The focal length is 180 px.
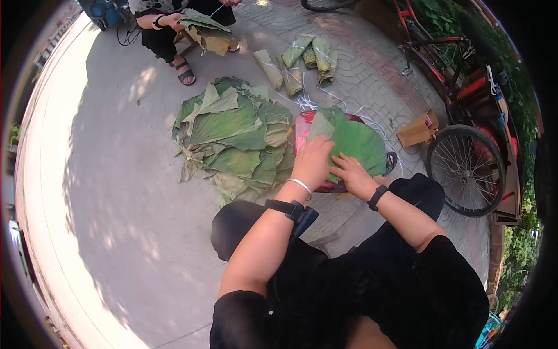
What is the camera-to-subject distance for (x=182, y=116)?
2.559 feet

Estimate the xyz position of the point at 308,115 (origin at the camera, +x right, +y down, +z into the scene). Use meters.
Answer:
(0.106, -0.210, 0.558)

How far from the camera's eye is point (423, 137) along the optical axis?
0.70 meters

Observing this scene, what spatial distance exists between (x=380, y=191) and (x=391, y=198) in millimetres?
34

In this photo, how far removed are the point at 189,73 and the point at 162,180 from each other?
0.66 meters

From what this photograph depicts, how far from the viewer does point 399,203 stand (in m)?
0.36

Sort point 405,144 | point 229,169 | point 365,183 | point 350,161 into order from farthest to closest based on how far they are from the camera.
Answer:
point 405,144
point 229,169
point 350,161
point 365,183

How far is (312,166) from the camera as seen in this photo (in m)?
0.37

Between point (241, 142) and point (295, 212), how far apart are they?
1.480 feet

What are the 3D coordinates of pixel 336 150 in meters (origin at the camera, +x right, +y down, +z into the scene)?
(0.191, -0.090, 0.538)

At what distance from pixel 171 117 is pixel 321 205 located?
37.32 inches

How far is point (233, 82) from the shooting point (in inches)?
31.39

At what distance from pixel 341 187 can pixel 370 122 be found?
22.53 inches

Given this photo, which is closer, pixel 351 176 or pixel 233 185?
pixel 351 176

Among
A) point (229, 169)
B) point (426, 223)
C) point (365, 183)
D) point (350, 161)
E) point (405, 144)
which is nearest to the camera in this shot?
point (426, 223)

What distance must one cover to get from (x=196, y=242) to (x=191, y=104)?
2.335ft

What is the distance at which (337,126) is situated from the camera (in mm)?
531

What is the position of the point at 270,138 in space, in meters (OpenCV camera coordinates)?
(-0.024, -0.167, 0.717)

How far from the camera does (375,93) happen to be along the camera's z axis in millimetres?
873

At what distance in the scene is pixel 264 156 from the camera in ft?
2.39

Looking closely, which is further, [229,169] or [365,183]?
[229,169]

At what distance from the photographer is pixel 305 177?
0.37m

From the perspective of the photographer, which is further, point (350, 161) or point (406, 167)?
point (406, 167)
